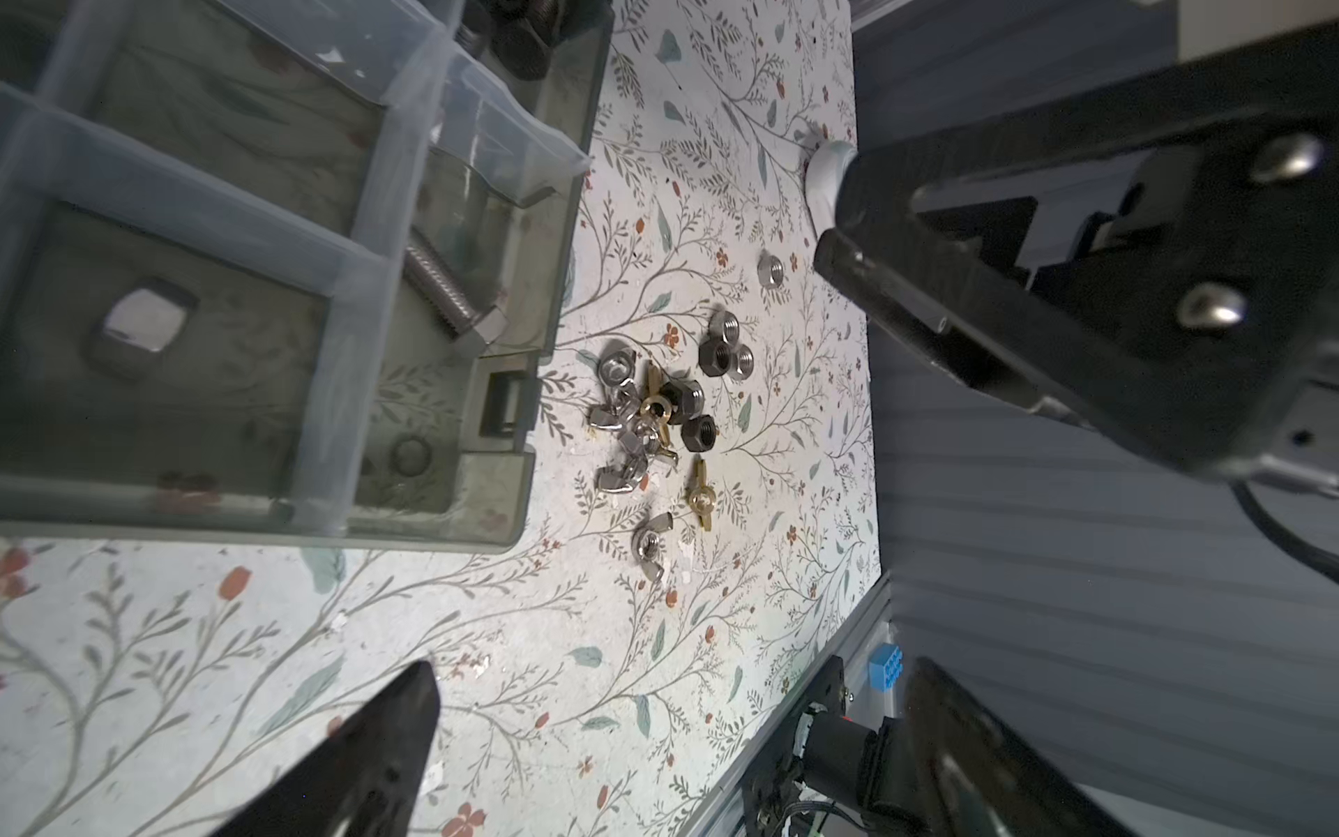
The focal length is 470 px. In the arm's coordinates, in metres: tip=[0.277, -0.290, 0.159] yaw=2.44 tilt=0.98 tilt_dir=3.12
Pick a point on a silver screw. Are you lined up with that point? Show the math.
Silver screw: at (1211, 309)
Where the gripper would land if lowered vertically: (387, 579)
Error right in the picture: about 0.045 m
Error up in the picture: about 0.067 m
Picture right, in the arm's axes = (cos(yaw), sin(yaw)) = (cos(2.44), sin(2.44)) = (-0.764, 0.645)
Picture up, in the arm's axes = (-sin(yaw), cos(yaw)) = (-0.645, -0.764)
Move = error right * picture right + error up * picture up = 0.045 * (-0.764, 0.645) + 0.067 * (-0.645, -0.764) = (-0.078, -0.022) m
Target = tip + move = (0.277, -0.290) + (-0.078, -0.022) = (0.199, -0.312) m
Distance to move = sqrt((-0.078)^2 + (-0.022)^2) = 0.081 m
Lined up (within 0.02 m)? 0.081 >= 0.02, so no
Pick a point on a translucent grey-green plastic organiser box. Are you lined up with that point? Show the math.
Translucent grey-green plastic organiser box: at (295, 280)
Where the gripper would land if lowered vertically: (387, 579)
Error right in the picture: about -0.037 m
Error up in the picture: about 0.101 m
Picture right, in the arm's axes = (cos(yaw), sin(yaw)) = (cos(2.44), sin(2.44)) = (-0.764, 0.645)
Picture up, in the arm's axes = (-sin(yaw), cos(yaw)) = (-0.645, -0.764)
Move = error right * picture right + error up * picture up = -0.037 * (-0.764, 0.645) + 0.101 * (-0.645, -0.764) = (-0.037, -0.101) m
Target = tip + move = (0.277, -0.290) + (-0.037, -0.101) = (0.240, -0.391) m
Distance to move = sqrt((-0.037)^2 + (-0.101)^2) = 0.108 m
Lined up (within 0.02 m)? 0.108 >= 0.02, so no
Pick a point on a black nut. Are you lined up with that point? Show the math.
Black nut: at (699, 428)
Where the gripper would land if lowered vertically: (387, 579)
Error right in the picture: about 0.186 m
Error up in the picture: about 0.064 m
Picture right, in the arm's axes = (cos(yaw), sin(yaw)) = (cos(2.44), sin(2.44)) = (-0.764, 0.645)
Picture up, in the arm's axes = (-sin(yaw), cos(yaw)) = (-0.645, -0.764)
Move = error right * picture right + error up * picture up = 0.186 * (-0.764, 0.645) + 0.064 * (-0.645, -0.764) = (-0.183, 0.071) m
Target = tip + move = (0.277, -0.290) + (-0.183, 0.071) = (0.094, -0.219) m
Distance to move = sqrt((-0.183)^2 + 0.071^2) = 0.196 m
Lined up (within 0.02 m)? 0.196 >= 0.02, so no
